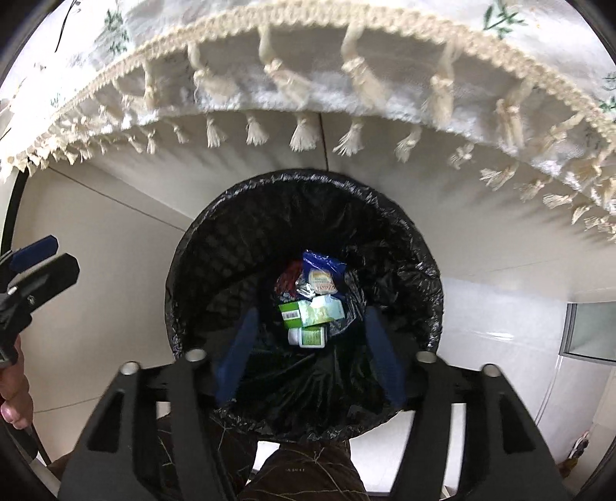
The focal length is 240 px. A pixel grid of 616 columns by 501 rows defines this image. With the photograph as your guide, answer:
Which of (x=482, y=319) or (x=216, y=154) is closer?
(x=216, y=154)

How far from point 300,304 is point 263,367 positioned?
137 mm

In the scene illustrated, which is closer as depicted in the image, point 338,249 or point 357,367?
point 357,367

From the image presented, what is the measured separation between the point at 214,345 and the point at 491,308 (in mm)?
973

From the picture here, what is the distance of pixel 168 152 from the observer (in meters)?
0.213

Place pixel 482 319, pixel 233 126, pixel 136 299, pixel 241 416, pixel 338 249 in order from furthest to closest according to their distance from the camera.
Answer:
pixel 482 319, pixel 136 299, pixel 338 249, pixel 241 416, pixel 233 126

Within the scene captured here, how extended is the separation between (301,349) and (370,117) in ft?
1.254

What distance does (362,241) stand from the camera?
0.274 metres

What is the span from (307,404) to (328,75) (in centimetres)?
29.6

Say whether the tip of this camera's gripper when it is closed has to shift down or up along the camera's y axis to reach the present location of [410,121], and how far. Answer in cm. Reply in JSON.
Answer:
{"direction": "up", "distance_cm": 9.3}

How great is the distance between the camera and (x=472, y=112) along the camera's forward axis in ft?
0.220

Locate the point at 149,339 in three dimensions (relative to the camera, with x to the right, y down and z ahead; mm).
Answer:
(-472, 254, 528)

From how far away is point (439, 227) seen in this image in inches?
10.31

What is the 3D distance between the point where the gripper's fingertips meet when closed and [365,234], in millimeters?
145

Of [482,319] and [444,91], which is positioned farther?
[482,319]

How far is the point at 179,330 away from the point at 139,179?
308mm

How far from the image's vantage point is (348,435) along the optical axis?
177mm

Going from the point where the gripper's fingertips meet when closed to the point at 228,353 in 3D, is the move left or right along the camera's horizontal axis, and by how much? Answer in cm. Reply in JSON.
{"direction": "left", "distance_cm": 3.5}

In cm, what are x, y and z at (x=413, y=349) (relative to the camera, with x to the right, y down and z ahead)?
(4.0, 3.9, 8.3)

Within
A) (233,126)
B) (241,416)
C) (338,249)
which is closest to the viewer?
(233,126)

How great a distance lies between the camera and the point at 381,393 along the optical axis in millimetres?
209

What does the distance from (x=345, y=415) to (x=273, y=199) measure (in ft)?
0.790

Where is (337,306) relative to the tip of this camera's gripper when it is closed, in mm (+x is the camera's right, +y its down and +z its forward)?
(40, 60, 275)

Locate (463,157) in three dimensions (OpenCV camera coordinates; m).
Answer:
(0.081, -0.050, 0.102)

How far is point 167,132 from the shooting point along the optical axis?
0.156 m

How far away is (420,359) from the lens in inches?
2.89

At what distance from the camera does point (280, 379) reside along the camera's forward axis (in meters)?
0.288
